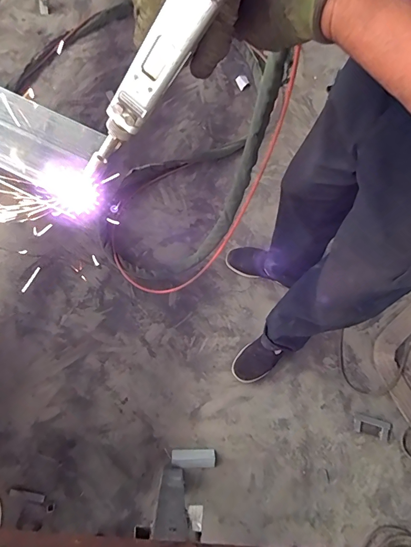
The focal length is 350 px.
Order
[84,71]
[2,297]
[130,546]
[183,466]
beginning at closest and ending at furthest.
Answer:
[130,546] < [183,466] < [2,297] < [84,71]

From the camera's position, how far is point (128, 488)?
1.032 meters

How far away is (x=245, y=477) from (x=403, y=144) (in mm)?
989

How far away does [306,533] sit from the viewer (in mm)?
1030

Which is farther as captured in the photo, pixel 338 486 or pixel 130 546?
pixel 338 486

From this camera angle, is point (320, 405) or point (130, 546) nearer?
point (130, 546)

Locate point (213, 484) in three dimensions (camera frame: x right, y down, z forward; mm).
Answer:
(24, 622, 1044)

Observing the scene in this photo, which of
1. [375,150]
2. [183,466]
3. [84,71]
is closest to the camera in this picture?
[375,150]

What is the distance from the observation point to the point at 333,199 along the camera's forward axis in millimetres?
773

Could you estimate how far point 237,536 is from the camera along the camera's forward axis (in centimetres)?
99.5

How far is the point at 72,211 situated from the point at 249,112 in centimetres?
129.3

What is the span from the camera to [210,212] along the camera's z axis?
1.339m

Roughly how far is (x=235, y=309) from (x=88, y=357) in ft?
1.671

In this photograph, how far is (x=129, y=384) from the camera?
112.0cm

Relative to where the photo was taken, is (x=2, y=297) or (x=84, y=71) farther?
(x=84, y=71)

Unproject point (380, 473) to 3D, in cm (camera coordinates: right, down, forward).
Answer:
(54.9, 62.8, 110.9)

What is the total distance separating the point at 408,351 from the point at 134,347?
0.927 m

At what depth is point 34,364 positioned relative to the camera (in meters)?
1.113

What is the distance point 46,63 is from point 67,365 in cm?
126.2

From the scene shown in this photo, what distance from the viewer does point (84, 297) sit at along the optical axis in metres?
1.197

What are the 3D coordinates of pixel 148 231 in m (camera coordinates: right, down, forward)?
(-0.208, -0.152, 1.290)

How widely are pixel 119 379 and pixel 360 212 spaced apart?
86.6 cm

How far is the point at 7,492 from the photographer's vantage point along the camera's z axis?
991 mm
